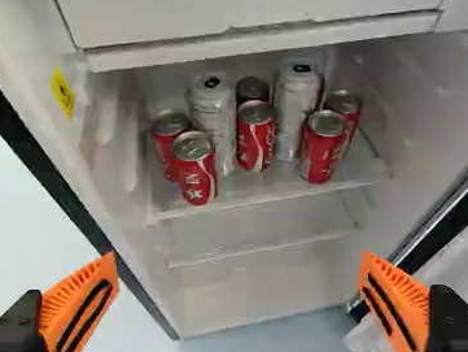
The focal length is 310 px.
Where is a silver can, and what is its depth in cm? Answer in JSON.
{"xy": [213, 108], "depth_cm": 39.5}
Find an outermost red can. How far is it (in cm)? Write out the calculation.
Location: (195, 173)
Edges: (192, 130), (197, 204)
Size in pixels = sqrt((197 - 192)**2 + (204 - 130)**2) = 74 px
True size ~ 10.5 cm
Depth = focal length * true size / size in pixels = 310 * 10.5 / 74 = 44.0 cm
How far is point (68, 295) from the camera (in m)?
0.138
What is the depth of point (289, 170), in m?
0.500
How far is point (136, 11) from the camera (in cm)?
23.9
